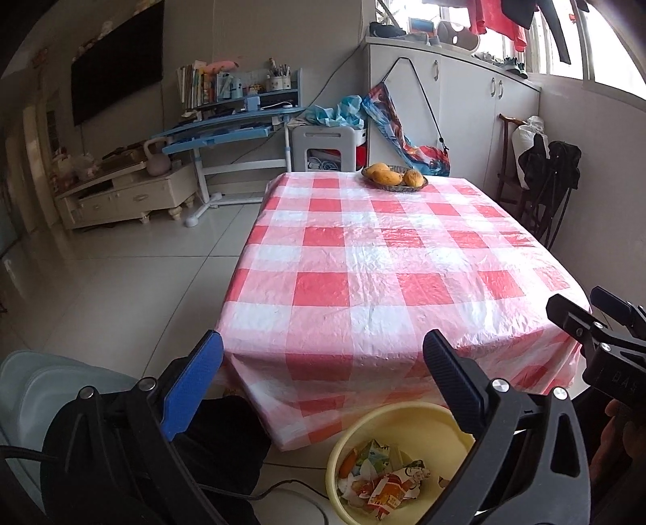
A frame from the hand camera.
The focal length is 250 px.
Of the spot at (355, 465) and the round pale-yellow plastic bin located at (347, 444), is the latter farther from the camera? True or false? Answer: False.
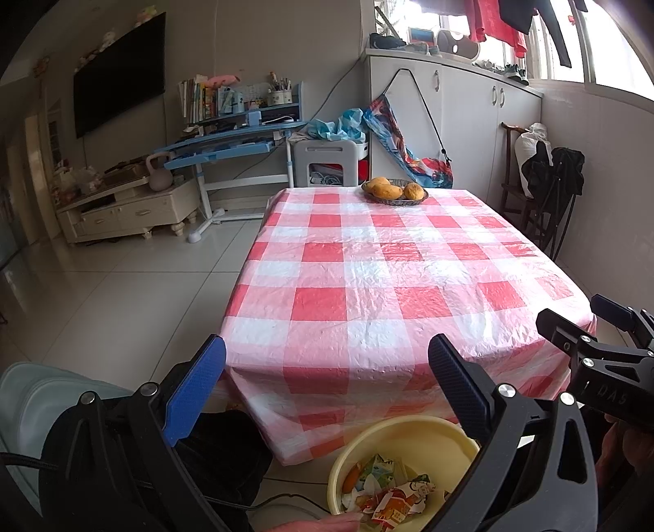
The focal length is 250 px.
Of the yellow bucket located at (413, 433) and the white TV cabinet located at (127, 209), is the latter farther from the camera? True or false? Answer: True.
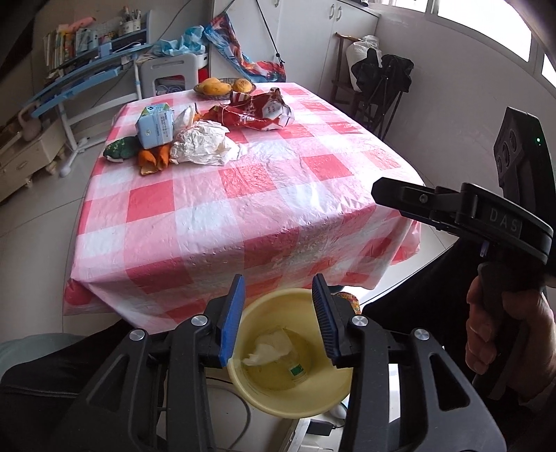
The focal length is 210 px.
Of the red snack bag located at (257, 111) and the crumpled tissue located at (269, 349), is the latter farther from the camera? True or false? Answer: True.
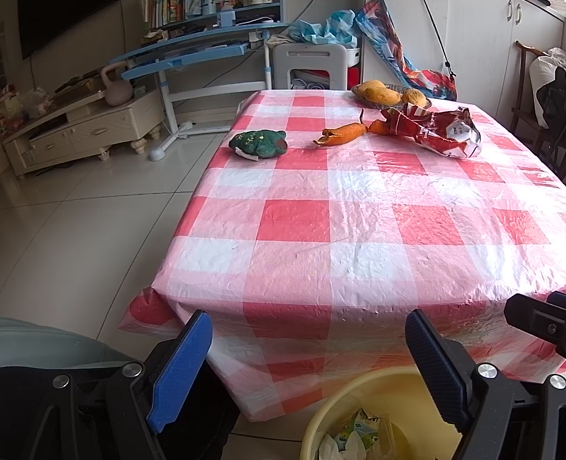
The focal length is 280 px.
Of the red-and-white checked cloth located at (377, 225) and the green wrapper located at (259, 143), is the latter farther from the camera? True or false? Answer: True.
